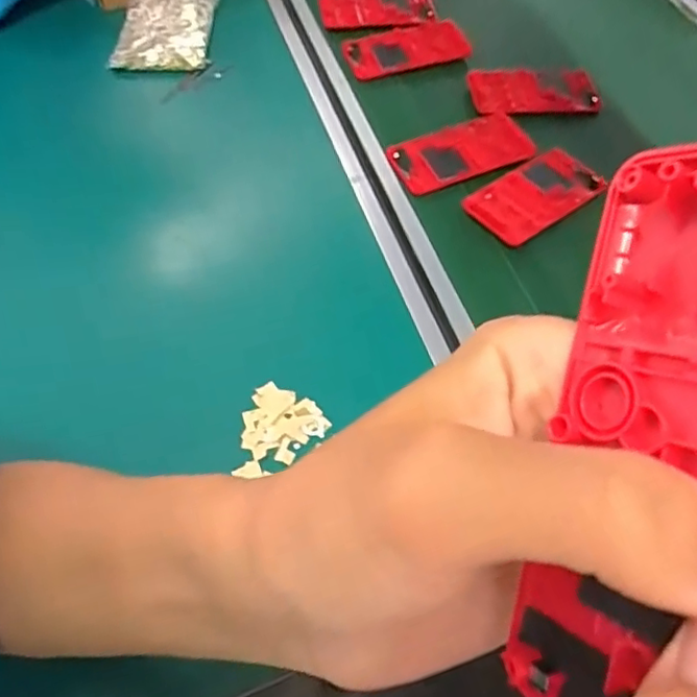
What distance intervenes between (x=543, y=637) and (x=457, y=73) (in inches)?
23.56

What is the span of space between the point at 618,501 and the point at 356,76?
24.42 inches

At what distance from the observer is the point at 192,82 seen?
645mm

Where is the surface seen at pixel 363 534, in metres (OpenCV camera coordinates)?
(0.003, 0.036, 0.122)

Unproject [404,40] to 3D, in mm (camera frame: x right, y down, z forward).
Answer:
(60, -330, 682)

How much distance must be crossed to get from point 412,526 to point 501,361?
0.051m

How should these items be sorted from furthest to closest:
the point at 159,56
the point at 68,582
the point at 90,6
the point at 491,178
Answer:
the point at 90,6, the point at 159,56, the point at 491,178, the point at 68,582

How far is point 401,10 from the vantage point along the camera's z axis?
697 mm

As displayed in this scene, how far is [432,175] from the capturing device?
0.557 meters

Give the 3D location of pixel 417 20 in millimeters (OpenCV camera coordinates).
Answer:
(76, -356, 692)

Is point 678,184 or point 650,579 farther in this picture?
point 678,184

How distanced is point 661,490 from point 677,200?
0.220 feet

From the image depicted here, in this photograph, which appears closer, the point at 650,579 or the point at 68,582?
the point at 650,579

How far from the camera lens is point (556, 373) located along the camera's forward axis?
0.475 ft

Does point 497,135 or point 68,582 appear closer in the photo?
point 68,582

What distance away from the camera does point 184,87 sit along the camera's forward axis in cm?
64.7

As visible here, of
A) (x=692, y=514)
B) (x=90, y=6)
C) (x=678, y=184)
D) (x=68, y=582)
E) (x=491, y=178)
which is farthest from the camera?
(x=90, y=6)

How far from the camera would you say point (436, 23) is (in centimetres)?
68.7

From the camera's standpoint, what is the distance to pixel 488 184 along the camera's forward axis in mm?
545

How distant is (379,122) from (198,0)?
0.242 m

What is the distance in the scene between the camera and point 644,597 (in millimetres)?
100

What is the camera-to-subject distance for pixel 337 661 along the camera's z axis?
163 millimetres

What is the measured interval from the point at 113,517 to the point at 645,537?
17.8 cm
